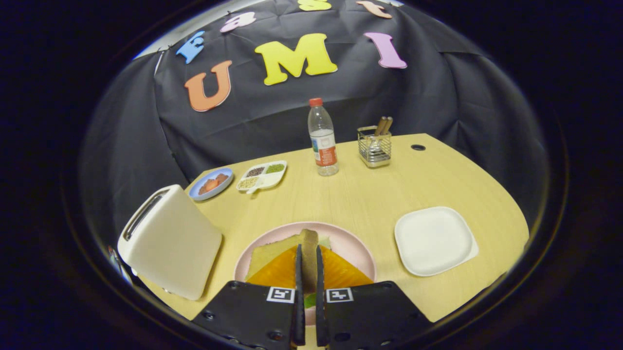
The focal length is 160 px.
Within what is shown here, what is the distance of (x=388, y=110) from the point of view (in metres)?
0.661

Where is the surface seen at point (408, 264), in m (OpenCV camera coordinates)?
(0.131, 0.141, 0.158)

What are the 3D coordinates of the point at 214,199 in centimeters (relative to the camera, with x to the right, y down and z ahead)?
(-33.7, 8.1, 43.9)

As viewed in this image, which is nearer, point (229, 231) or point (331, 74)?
point (229, 231)

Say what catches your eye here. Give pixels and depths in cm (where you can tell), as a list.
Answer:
- pink plate [355,245]: 20.9 cm
- pale yellow bread slice [272,250]
- water bottle [322,141]
- wire utensil holder [375,145]
- white toaster [170,241]
- wooden table [370,194]: 33.7 cm

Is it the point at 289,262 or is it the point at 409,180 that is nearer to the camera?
the point at 289,262

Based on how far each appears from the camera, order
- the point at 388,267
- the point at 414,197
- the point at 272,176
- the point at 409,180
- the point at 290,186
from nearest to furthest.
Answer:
1. the point at 388,267
2. the point at 414,197
3. the point at 409,180
4. the point at 290,186
5. the point at 272,176

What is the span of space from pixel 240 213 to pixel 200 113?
2.380 feet

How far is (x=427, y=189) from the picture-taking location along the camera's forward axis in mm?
302

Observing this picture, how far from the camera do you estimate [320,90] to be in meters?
0.619

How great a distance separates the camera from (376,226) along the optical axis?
25.0 cm

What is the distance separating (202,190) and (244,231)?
0.326m

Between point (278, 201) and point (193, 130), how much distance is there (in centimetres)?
76.3

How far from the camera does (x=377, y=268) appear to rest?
173 mm

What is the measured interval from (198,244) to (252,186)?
0.269 metres

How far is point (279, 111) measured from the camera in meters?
0.668

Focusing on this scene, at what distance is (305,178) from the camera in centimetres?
45.5

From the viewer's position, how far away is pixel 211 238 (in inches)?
8.91
